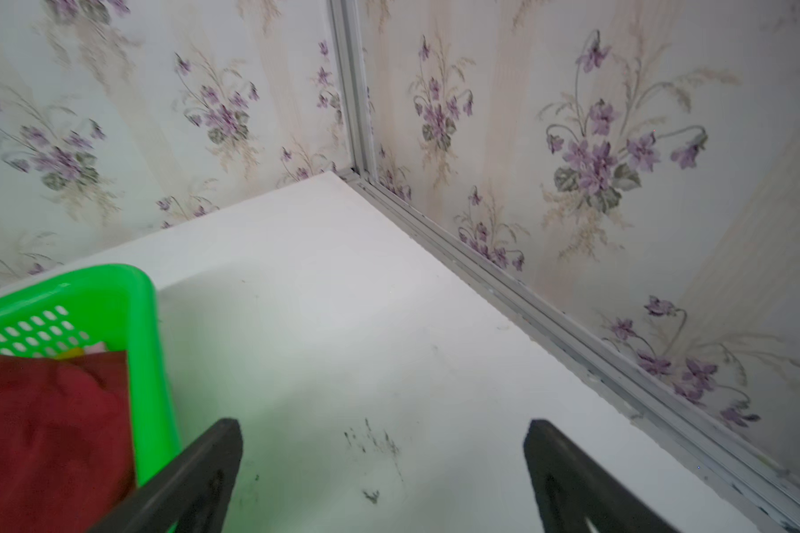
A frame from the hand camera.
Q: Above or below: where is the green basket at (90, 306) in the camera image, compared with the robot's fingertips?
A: In the camera image, the green basket at (90, 306) is above the robot's fingertips.
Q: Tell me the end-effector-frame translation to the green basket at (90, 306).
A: It's 25.9 centimeters to the left, 6.3 centimeters down and 16.0 centimeters forward in the gripper's frame.
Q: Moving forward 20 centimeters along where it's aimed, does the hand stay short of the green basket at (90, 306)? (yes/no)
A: no
